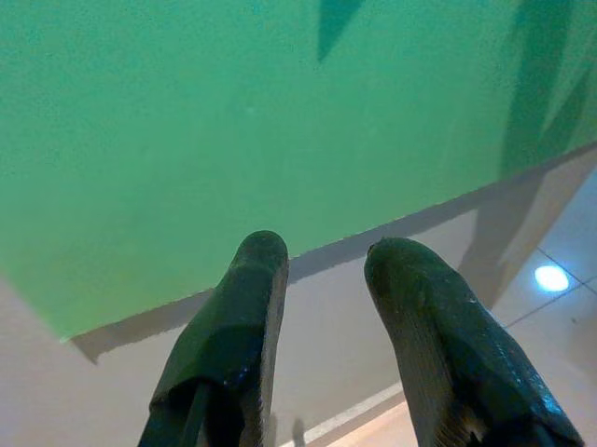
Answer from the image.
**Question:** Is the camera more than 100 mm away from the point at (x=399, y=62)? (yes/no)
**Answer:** Yes.

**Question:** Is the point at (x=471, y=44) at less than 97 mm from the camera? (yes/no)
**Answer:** No.

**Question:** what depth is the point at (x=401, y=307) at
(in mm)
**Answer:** Its depth is about 79 mm.

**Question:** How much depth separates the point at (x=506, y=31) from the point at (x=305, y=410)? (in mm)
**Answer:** 344 mm behind.

